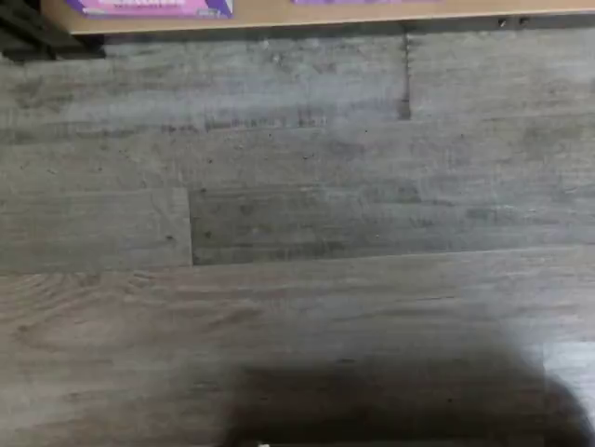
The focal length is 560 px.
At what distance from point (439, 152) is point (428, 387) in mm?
249

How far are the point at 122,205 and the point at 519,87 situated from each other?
17.22 inches

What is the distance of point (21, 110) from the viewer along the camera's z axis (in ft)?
1.996

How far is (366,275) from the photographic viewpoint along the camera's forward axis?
0.596 meters

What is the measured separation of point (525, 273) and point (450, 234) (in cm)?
8.8

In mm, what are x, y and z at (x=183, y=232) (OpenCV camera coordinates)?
(-131, -1, 604)

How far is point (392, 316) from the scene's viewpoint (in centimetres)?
59.6

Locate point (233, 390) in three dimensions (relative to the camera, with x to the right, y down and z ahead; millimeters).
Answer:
(-77, 169, 607)

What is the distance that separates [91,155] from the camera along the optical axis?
606 mm

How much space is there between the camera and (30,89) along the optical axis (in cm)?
60.8

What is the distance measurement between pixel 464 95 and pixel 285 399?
372 mm

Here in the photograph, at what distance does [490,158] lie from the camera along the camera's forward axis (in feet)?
1.931

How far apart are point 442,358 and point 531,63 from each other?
0.320 m

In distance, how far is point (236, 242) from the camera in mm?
602

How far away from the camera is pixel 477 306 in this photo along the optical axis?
592mm

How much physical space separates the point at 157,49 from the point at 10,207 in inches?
9.15

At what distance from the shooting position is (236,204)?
600mm

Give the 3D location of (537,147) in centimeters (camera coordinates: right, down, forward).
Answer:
(24.2, -8.9, 58.7)
